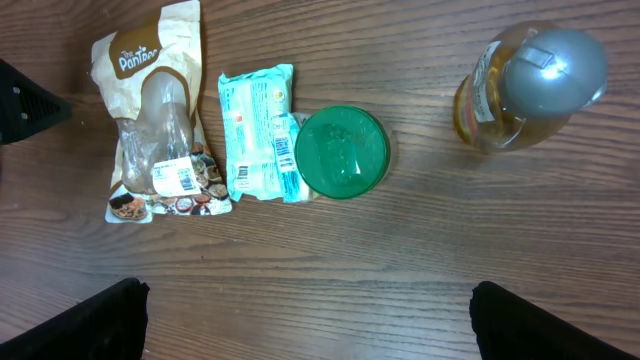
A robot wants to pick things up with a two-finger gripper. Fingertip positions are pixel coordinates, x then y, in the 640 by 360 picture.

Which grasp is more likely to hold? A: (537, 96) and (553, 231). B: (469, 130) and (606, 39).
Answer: B

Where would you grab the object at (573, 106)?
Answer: [[460, 71], [604, 110]]

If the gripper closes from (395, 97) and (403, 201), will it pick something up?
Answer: No

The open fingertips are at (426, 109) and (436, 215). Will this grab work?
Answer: No

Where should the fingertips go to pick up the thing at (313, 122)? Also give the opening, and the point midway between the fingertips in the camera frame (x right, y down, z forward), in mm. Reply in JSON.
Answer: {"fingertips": [[340, 96], [356, 206]], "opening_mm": 86, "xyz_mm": [24, -20, 252]}

